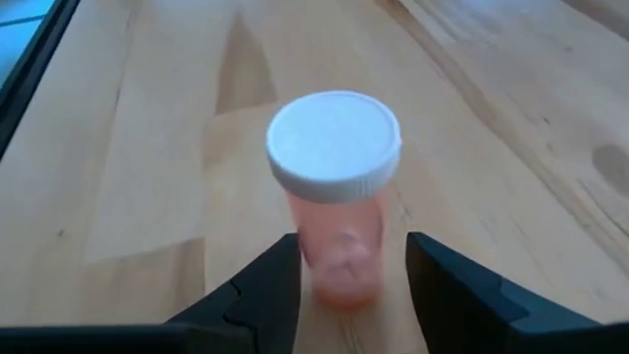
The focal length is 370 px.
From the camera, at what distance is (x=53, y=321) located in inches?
4.71

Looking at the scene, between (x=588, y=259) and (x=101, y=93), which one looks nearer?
(x=588, y=259)

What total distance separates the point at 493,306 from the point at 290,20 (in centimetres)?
22.7

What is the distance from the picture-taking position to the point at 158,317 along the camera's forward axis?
11.7cm

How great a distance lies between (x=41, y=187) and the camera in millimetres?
163

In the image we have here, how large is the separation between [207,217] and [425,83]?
12.2cm

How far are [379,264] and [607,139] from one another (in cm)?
11.0

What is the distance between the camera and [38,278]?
5.16 inches

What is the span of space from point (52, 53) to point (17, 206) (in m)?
0.14

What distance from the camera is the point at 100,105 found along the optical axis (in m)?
0.20

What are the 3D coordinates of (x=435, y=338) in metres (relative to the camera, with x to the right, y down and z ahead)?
(0.028, 0.038, 0.085)

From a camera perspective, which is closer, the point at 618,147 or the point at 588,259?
the point at 588,259

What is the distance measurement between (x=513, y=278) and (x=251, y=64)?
170 mm

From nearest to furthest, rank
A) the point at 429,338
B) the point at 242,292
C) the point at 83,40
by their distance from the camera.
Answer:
the point at 242,292 < the point at 429,338 < the point at 83,40

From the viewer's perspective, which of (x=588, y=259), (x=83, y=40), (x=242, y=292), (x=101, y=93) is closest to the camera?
(x=242, y=292)

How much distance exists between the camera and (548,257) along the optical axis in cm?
11.5

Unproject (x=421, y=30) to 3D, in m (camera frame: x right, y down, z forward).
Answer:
(0.063, -0.087, 0.219)

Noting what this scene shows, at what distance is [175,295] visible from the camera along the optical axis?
0.12 m

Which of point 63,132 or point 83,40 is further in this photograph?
point 83,40

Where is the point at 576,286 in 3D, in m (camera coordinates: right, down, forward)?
(0.079, 0.033, 0.108)

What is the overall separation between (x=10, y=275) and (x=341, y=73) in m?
0.17

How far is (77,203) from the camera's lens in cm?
15.4

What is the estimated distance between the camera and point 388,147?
6.8 cm
